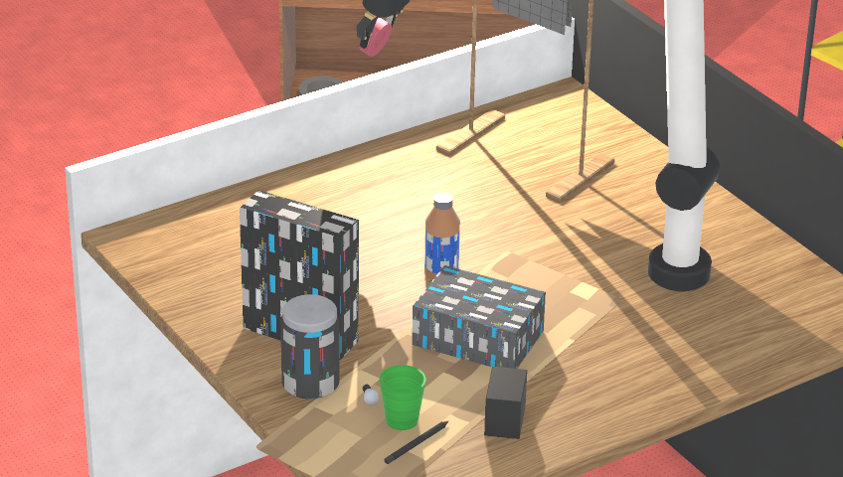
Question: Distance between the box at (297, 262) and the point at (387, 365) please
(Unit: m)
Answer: 0.21

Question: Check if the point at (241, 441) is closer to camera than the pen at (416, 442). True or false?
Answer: False.

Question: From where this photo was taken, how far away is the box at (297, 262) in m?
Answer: 3.55

